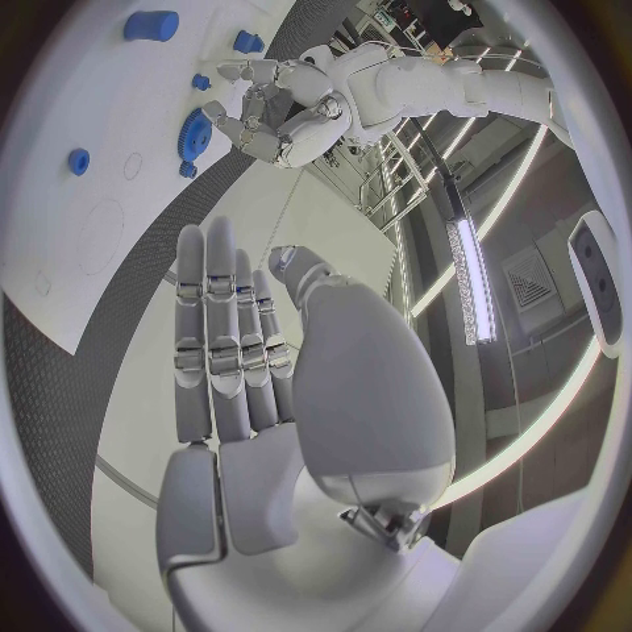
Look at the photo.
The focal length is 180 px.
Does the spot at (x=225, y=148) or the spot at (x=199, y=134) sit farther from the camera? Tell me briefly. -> The spot at (x=225, y=148).
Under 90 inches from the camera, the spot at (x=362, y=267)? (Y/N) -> Y
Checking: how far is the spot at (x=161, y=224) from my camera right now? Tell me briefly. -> 7.7 inches, roughly.
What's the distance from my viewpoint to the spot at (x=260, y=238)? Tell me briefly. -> Approximately 42.5 inches.
